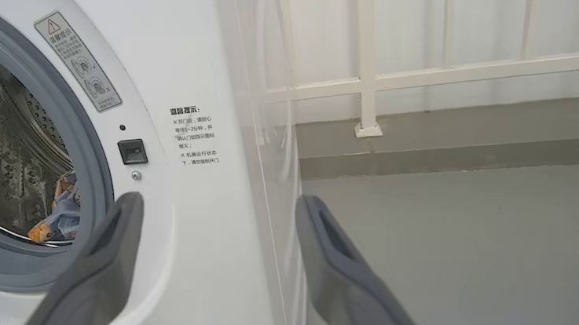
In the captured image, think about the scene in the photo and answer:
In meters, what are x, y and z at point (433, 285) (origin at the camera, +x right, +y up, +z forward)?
(0.244, -0.211, 0.734)

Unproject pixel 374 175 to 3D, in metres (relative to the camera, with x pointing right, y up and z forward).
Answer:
(0.214, -0.032, 1.055)

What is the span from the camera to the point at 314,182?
1.063 m

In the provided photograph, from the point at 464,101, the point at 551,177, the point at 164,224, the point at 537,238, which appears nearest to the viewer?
the point at 164,224

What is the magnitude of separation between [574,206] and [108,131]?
92.1 centimetres

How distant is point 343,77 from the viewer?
1.035 m

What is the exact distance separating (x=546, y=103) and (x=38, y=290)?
1.244 metres

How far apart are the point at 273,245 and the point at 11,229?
0.382 meters

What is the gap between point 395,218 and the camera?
2.962 feet

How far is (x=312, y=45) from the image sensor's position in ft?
3.259

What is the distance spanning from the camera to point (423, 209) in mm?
918

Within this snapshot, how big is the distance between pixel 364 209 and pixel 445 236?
0.561ft

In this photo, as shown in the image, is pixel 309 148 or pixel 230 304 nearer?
pixel 230 304

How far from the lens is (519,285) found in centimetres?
71.8

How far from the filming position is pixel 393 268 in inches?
30.53

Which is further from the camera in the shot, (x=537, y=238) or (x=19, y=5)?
(x=537, y=238)

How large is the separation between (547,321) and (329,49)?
2.241 ft

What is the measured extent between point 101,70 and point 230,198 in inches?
5.34

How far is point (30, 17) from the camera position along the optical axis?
24.5 cm

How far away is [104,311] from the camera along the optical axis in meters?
0.070

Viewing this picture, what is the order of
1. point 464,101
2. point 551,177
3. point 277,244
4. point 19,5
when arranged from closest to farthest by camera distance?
point 19,5
point 277,244
point 551,177
point 464,101

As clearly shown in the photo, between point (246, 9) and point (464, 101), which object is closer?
point (246, 9)

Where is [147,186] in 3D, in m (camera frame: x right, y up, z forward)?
(-0.117, -0.021, 0.309)
